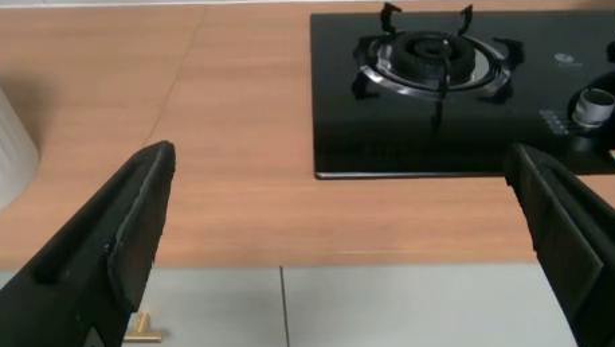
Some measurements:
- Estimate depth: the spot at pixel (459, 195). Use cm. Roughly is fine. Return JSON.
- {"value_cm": 45}
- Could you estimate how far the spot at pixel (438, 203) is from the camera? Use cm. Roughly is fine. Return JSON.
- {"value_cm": 44}
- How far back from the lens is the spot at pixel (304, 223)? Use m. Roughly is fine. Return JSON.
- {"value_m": 0.42}
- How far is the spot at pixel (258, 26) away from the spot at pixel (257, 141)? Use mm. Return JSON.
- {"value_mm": 321}
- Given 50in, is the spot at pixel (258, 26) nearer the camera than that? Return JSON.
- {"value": true}
